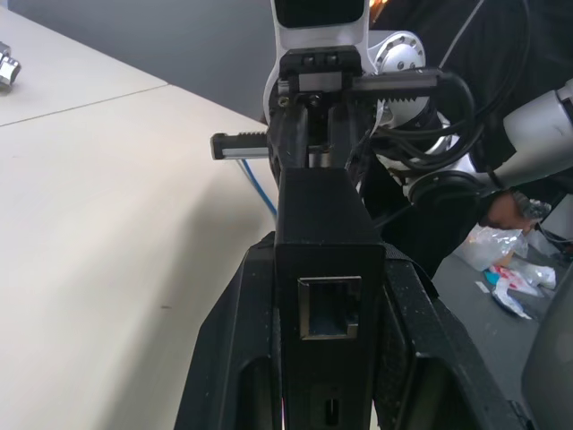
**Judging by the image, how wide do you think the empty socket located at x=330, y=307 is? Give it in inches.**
about 0.4 in

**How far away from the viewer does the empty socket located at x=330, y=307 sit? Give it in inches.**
about 2.7 in

